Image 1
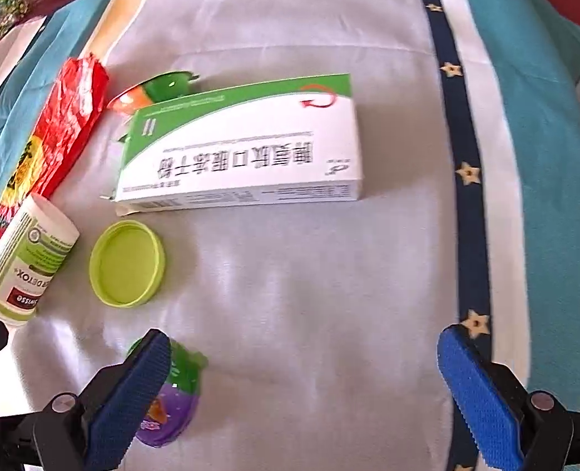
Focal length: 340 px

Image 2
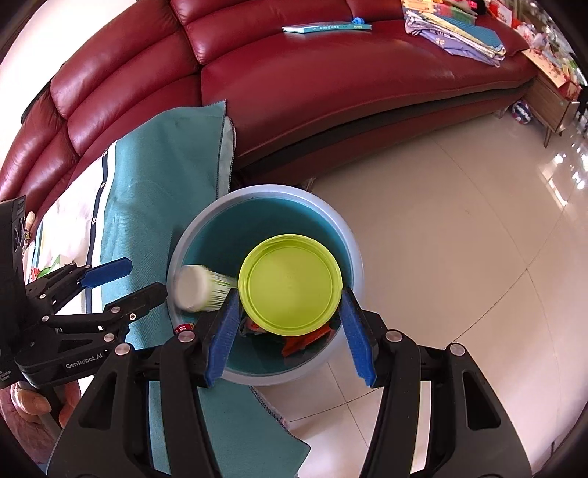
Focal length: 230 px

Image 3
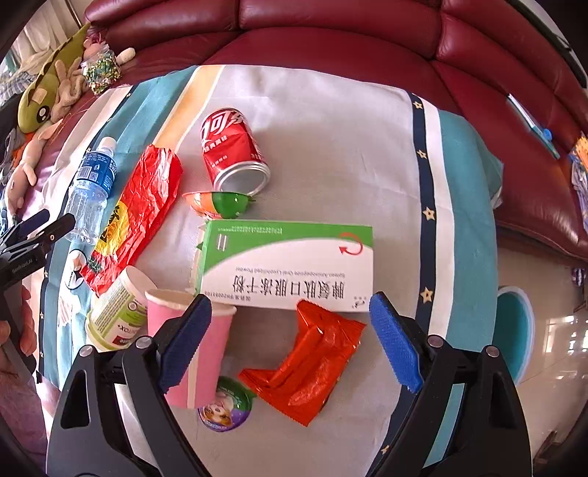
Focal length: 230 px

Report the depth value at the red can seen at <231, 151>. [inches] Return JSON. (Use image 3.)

{"result_in": 7.6}

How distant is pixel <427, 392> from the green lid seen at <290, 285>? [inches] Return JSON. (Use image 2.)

{"result_in": 25.9}

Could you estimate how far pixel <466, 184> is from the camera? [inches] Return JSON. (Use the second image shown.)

{"result_in": 25.9}

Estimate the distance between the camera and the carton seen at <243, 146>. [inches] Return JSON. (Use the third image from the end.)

{"result_in": 7.1}

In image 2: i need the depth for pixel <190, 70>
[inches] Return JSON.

{"result_in": 25.7}

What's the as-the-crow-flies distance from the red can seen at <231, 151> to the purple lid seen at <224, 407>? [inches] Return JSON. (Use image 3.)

{"result_in": 9.1}

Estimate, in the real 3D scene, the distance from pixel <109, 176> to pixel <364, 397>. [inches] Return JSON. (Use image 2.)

{"result_in": 31.6}

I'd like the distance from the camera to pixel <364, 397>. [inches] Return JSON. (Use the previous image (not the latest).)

{"result_in": 19.1}

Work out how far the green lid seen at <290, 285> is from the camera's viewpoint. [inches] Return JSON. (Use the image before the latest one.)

{"result_in": 4.8}

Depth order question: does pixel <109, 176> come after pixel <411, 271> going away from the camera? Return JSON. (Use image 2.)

{"result": false}

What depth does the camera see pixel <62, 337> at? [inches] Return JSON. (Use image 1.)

{"result_in": 7.8}

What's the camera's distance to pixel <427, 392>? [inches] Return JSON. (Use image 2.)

{"result_in": 17.5}

